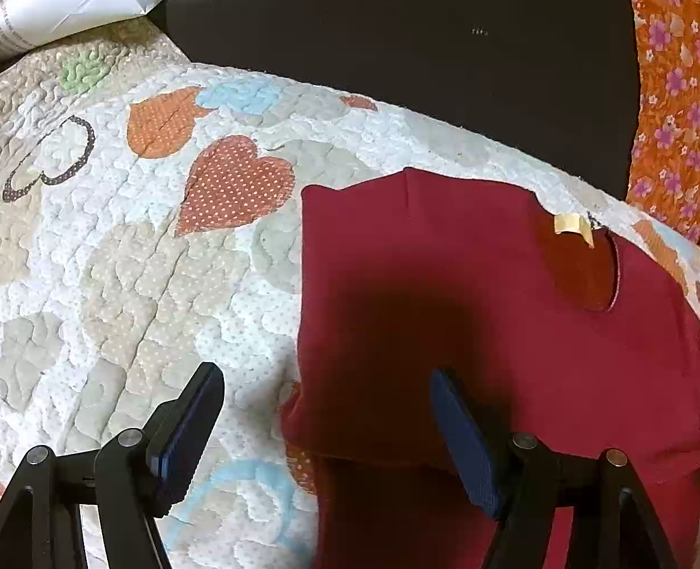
depth reading for pixel <281, 230>: 224 millimeters
depth to the tan label seen at <572, 228>: 244 millimeters
the black cushion seen at <415, 58> vs pixel <172, 347> depth delta: 129 millimeters
pixel <566, 514> distance to camera: 141 millimeters
pixel <430, 450> depth estimate: 155 millimeters
pixel <122, 87> depth from viewpoint: 283 millimeters
pixel <388, 420> z-depth: 160 millimeters
